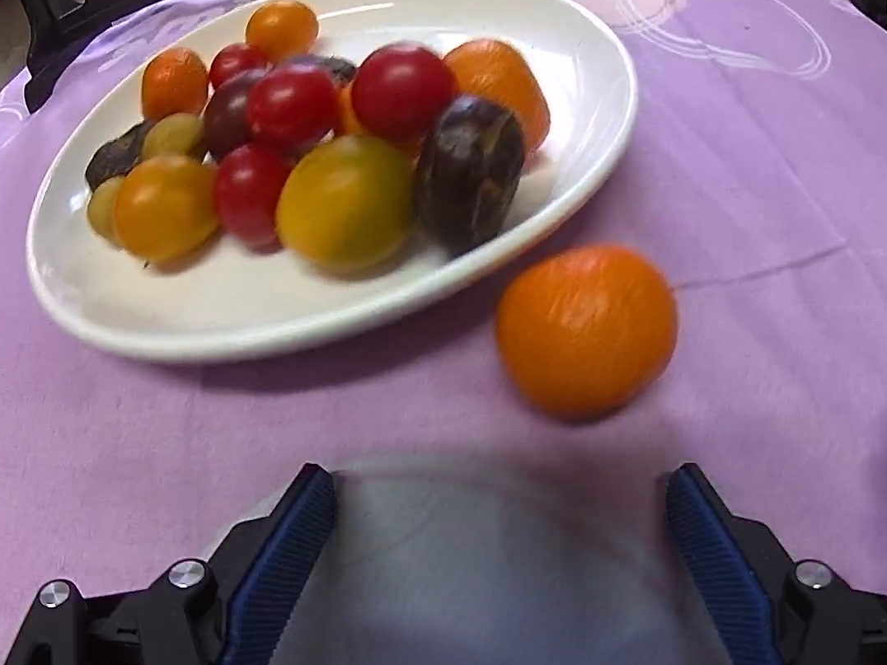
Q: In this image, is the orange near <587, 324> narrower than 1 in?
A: No
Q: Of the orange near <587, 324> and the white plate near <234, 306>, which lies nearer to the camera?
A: The orange
